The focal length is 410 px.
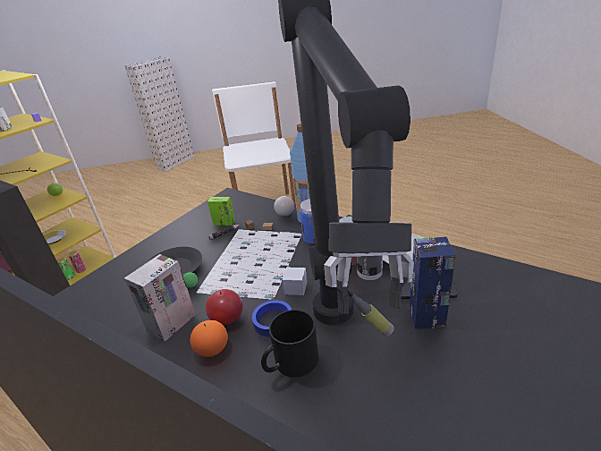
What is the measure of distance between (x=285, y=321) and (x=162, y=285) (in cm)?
27.9

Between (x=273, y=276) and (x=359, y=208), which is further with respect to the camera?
(x=273, y=276)

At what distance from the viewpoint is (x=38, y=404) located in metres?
0.888

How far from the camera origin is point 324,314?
3.027 feet

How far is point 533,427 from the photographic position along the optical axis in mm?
682

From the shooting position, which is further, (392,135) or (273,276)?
(273,276)

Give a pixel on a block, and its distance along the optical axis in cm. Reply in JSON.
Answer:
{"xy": [294, 281], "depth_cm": 101.0}

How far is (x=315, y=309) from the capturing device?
0.941 metres

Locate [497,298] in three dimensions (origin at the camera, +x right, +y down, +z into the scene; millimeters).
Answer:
(474, 175, 946)

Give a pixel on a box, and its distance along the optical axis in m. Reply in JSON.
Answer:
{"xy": [221, 210], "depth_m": 1.322}

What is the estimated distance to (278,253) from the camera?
119.1cm

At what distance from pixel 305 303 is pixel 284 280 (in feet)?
0.250

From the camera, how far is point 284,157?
2.679 meters

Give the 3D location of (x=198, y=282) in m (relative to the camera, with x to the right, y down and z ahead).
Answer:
(-0.270, 0.151, 1.119)

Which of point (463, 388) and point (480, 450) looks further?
point (463, 388)

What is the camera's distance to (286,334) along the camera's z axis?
882 millimetres

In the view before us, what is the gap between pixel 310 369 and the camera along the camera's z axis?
83.2 centimetres

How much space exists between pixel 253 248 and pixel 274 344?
0.468 m

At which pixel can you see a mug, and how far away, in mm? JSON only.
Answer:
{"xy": [292, 353], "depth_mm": 791}

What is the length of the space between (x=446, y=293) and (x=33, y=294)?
70.4 centimetres
